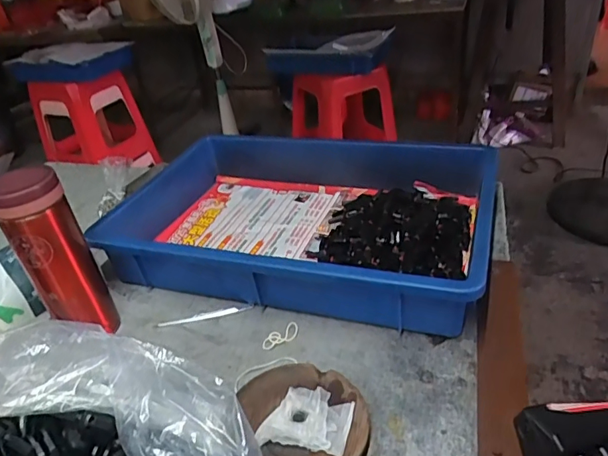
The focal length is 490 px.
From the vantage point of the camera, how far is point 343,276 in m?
0.442

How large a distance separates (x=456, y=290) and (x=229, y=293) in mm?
245

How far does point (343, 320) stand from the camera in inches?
19.52

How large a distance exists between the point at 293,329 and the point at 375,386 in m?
0.107

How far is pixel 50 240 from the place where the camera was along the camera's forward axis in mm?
450

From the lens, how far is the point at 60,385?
29.8cm

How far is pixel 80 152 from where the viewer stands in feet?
6.951

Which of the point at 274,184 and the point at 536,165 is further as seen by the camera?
the point at 536,165

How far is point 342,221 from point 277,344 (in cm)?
20.6

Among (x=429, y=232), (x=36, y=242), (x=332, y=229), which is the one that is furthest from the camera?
(x=332, y=229)

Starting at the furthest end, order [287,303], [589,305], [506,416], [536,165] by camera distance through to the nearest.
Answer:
[536,165]
[589,305]
[287,303]
[506,416]

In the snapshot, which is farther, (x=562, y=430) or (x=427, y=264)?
(x=427, y=264)

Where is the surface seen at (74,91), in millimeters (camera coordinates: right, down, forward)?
(-937, -559, 1989)

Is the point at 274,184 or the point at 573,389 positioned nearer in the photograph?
the point at 274,184

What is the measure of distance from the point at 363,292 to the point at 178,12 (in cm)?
203.1

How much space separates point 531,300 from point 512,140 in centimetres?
113.6

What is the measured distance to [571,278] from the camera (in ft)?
4.764

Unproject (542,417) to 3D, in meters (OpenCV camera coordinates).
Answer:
(0.133, 0.106, 0.271)

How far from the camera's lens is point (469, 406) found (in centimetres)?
39.8

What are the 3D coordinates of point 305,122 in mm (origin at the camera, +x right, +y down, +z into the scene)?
(9, -493, 2273)

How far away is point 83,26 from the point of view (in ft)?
7.702

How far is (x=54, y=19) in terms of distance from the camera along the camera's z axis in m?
2.392

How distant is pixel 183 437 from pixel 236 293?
0.234 metres
